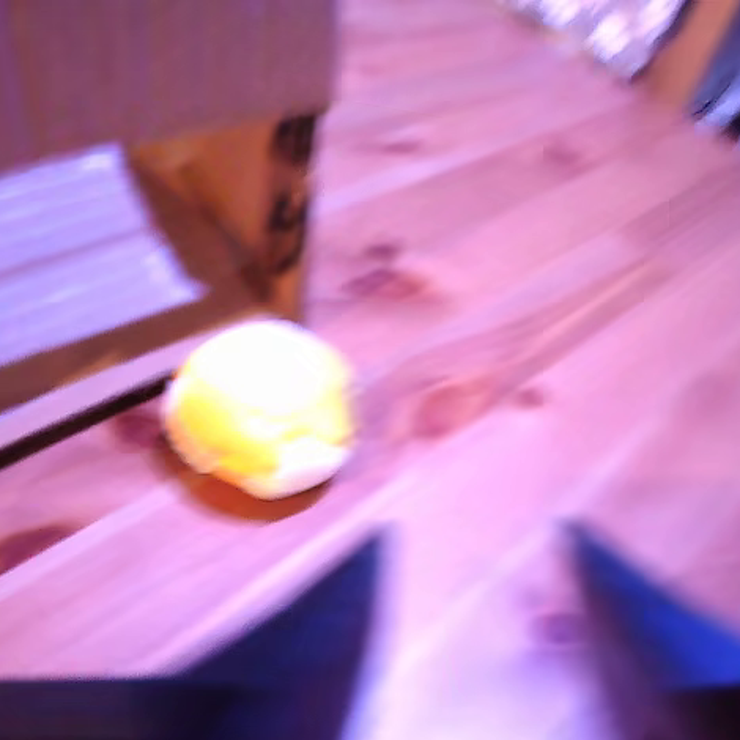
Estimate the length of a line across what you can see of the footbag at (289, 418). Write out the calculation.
Actual span ≈ 5.7 cm
Edge pixels: (182, 365), (348, 448)
Span in pixels = √((348 − 182)² + (448 − 365)²) = 186 px
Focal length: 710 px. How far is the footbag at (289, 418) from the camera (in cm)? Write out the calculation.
Depth = focal length × actual span / span in pixels = 710 × 5.7 / 186 = 21.8 cm
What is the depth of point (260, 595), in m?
0.214
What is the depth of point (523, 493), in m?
0.263
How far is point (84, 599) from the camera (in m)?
0.202
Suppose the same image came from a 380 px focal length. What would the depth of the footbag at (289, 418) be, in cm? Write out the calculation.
Depth = focal length × actual span / span in pixels = 380 × 5.7 / 186 = 11.6 cm
